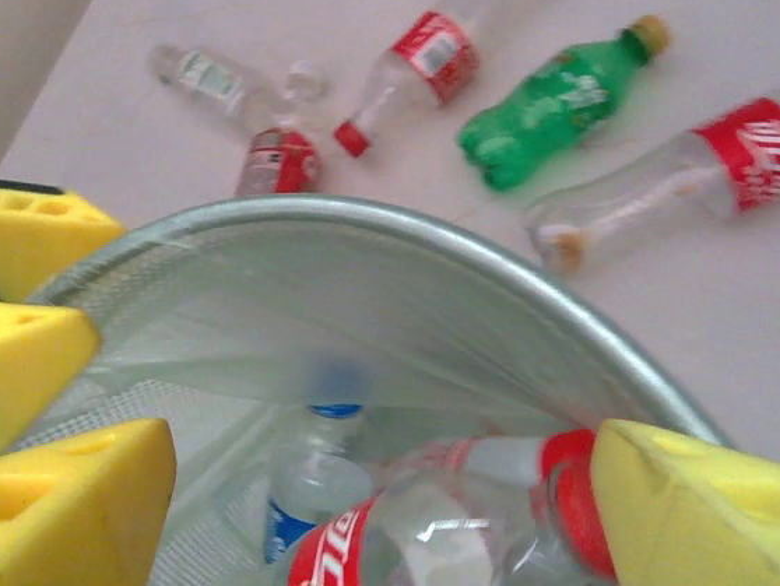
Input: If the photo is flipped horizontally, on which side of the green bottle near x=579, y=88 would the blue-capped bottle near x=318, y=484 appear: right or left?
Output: Right.
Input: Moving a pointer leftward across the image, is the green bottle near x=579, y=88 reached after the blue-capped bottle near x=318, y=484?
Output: No.
